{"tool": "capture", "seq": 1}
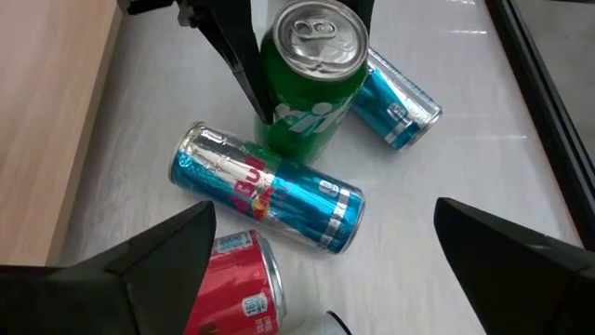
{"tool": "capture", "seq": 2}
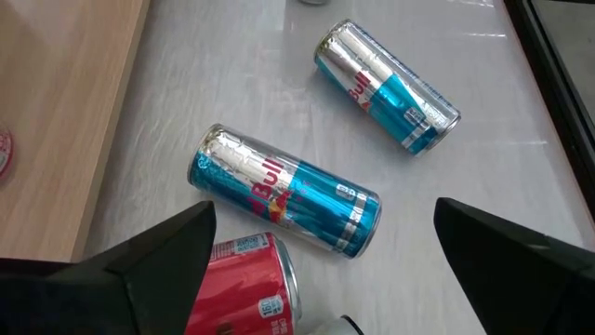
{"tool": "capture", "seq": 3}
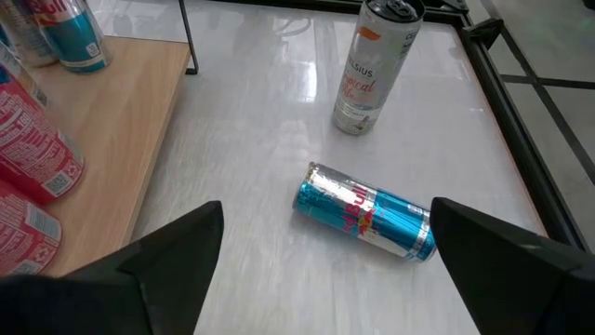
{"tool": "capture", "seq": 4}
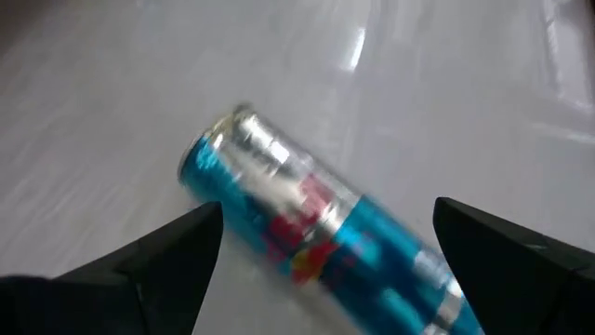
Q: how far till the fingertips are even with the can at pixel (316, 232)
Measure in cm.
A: About 1 cm.
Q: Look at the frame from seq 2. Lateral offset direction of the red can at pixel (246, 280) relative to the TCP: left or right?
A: Left.
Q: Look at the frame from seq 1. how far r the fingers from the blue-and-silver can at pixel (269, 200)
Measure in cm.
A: About 10 cm.
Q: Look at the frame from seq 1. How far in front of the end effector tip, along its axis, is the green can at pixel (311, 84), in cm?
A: About 7 cm.
